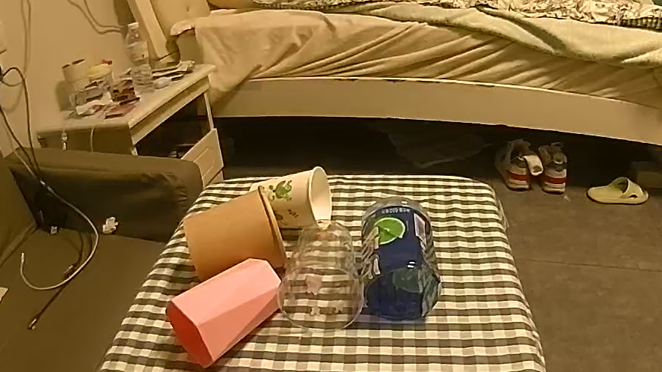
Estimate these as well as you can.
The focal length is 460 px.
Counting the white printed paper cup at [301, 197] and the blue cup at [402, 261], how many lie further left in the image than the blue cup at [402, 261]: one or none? One
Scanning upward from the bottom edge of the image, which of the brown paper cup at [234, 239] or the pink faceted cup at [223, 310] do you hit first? The pink faceted cup
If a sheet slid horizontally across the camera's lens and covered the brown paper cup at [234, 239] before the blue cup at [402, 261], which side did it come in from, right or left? Left
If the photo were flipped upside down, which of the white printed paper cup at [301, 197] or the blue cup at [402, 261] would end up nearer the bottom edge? The white printed paper cup
